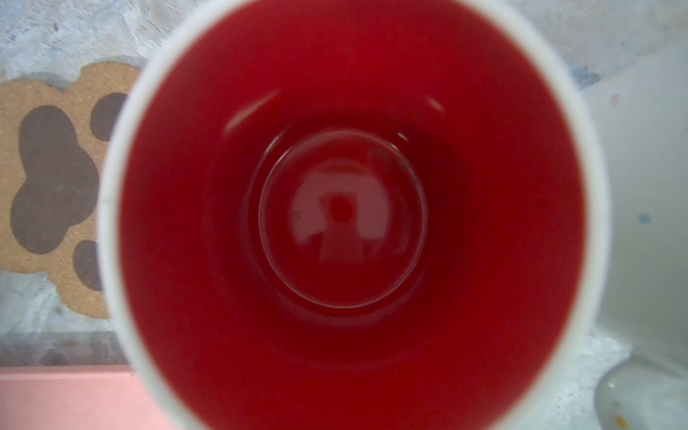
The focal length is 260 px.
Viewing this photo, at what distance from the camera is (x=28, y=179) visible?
0.404 feet

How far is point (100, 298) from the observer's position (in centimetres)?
12.6

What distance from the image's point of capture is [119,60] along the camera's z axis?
5.06 inches

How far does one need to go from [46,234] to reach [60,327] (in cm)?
4.8

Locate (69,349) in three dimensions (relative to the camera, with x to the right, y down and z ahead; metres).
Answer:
(-0.147, 0.068, 0.134)

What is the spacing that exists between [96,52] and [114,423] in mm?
181

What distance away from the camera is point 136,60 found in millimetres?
129

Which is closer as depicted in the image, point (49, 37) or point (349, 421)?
point (349, 421)

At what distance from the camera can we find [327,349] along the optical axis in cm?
8.3

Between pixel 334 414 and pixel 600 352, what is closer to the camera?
pixel 334 414

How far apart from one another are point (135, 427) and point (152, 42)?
7.38 inches

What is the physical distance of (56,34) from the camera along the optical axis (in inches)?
5.00

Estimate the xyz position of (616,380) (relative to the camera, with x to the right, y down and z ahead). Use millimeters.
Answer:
(91, 52, 91)

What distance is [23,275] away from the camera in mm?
131

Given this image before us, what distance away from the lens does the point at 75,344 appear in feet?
0.44

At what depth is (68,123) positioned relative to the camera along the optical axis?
0.402ft

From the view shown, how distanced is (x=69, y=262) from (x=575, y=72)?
26.6cm

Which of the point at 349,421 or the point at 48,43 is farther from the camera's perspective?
the point at 48,43

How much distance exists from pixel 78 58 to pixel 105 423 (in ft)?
0.59

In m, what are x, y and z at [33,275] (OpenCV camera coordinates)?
(-0.165, 0.030, 0.132)

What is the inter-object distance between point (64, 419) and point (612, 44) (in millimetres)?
332
